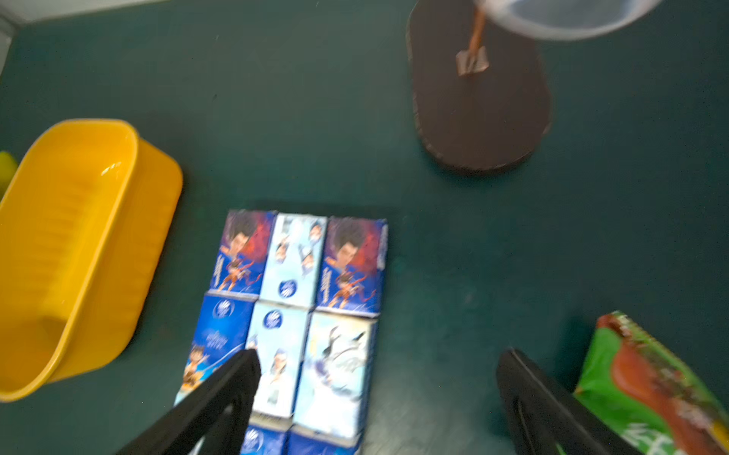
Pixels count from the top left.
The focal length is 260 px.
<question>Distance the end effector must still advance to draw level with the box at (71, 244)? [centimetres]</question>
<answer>Roughly 20.3 centimetres</answer>
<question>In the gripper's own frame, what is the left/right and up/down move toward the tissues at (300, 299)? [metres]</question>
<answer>Left by 0.061 metres, down by 0.068 metres</answer>
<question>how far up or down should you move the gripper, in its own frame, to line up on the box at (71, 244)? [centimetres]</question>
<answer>Down by 7.1 centimetres</answer>
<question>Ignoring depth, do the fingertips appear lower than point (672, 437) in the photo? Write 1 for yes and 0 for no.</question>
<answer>0</answer>
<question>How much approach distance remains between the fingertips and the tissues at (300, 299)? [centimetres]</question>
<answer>Roughly 11.2 centimetres</answer>
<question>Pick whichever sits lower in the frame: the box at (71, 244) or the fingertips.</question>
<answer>The fingertips</answer>
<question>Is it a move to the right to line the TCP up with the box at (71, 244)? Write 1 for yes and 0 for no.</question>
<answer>0</answer>
